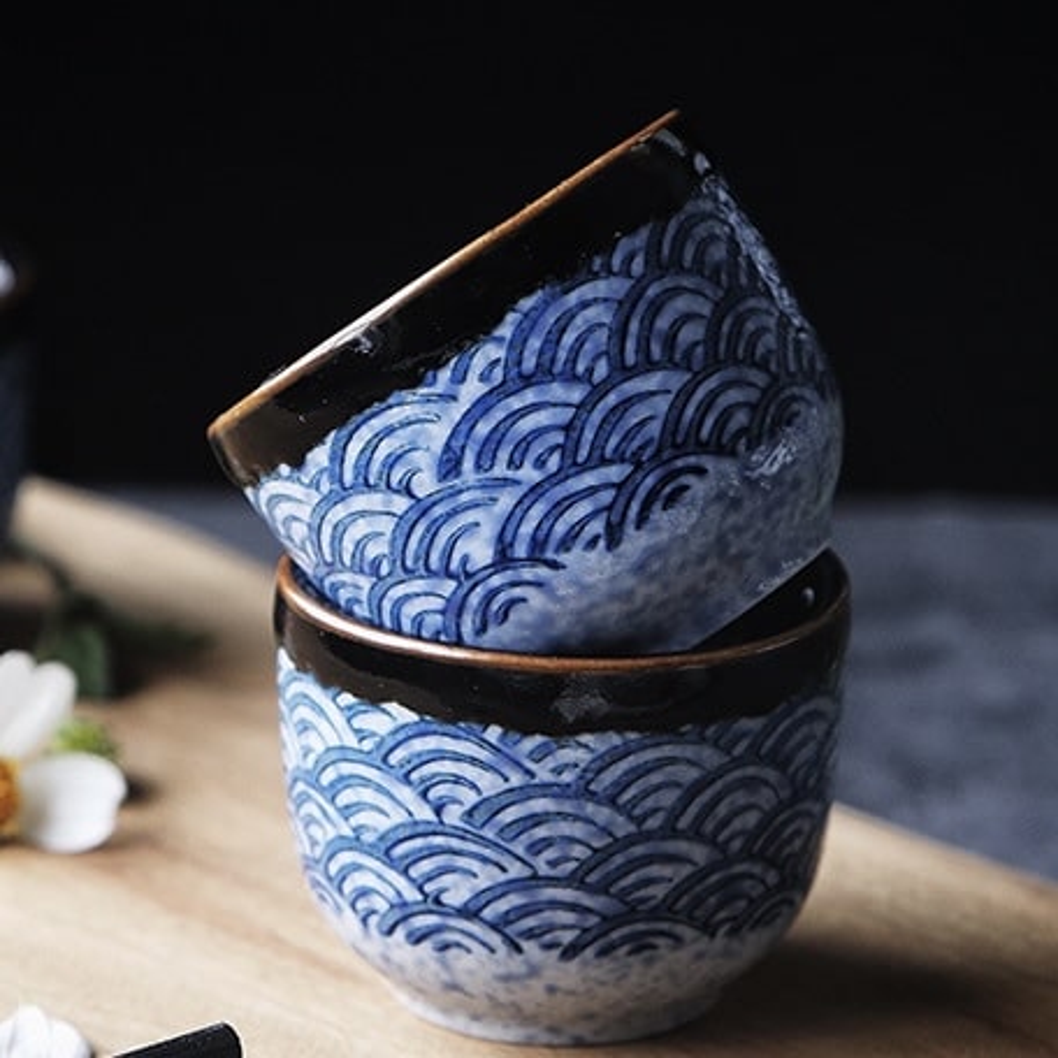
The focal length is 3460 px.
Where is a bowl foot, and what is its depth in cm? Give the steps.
Location: (562, 1024)
Edge pixels: (397, 998), (701, 1015)
Size in pixels = √((701 − 397)² + (1015 − 998)²) = 304 px
Actual size ≈ 4.5 cm
Distance = focal length × actual size / size in pixels = 3460 × 4.5 / 304 = 51.2 cm
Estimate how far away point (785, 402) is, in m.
0.482
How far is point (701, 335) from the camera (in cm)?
47.4
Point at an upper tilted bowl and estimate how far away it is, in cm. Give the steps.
Location: (560, 423)
Edge pixels: (272, 530), (815, 335)
Size in pixels = √((815 − 272)² + (530 − 335)²) = 577 px
Actual size ≈ 7.9 cm
Distance = focal length × actual size / size in pixels = 3460 × 7.9 / 577 = 47.4 cm
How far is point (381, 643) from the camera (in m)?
0.483
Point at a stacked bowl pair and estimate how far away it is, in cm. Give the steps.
Location: (558, 606)
Edge pixels: (537, 1038), (585, 168)
Size in pixels = √((585 − 537)² + (1038 − 168)²) = 871 px
Actual size ≈ 12.1 cm
Distance = focal length × actual size / size in pixels = 3460 × 12.1 / 871 = 48.1 cm
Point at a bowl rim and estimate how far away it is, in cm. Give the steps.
Location: (571, 664)
Edge pixels: (284, 604), (845, 613)
Size in pixels = √((845 − 284)² + (613 − 604)²) = 561 px
Actual size ≈ 7.9 cm
Distance = focal length × actual size / size in pixels = 3460 × 7.9 / 561 = 48.7 cm
